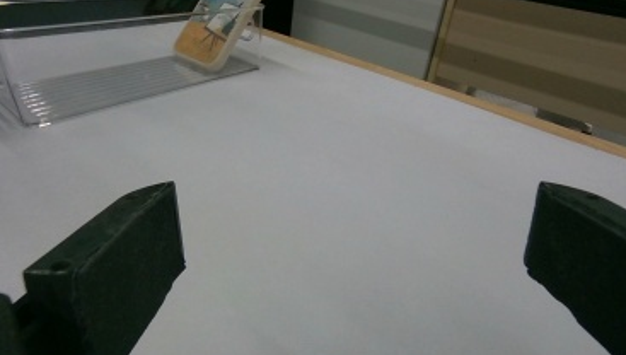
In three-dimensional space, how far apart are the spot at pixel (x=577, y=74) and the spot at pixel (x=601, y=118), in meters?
0.172m.
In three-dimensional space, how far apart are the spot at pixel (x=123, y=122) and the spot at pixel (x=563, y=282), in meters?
0.329m.
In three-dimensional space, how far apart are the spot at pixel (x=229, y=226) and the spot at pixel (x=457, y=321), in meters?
0.135m.
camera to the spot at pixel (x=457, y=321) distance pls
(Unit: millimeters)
180mm.
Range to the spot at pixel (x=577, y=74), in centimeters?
120.5cm.
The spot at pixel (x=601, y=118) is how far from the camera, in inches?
48.0in.
